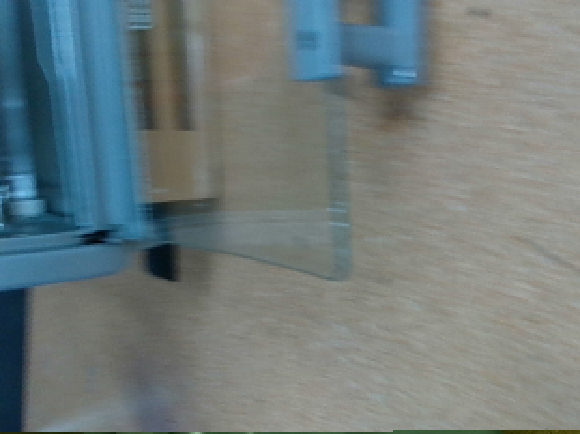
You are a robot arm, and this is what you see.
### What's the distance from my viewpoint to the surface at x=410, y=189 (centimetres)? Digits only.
25.5

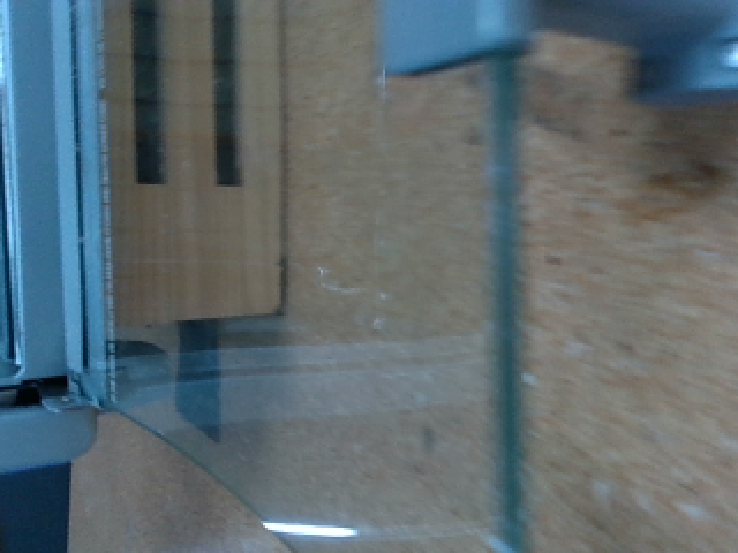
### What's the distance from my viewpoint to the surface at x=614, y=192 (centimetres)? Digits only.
12.8

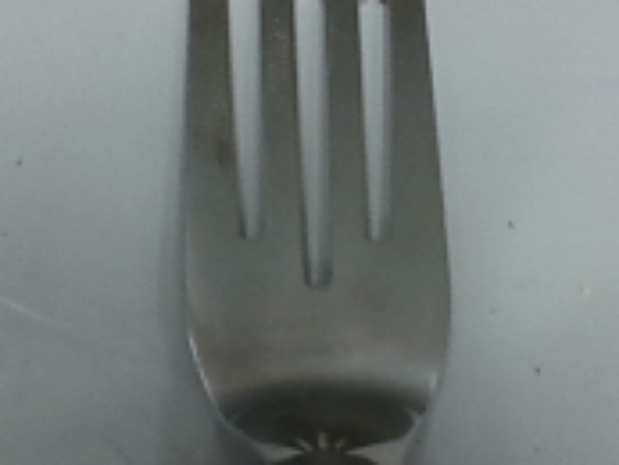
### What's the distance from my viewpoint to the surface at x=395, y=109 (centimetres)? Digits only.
17.9

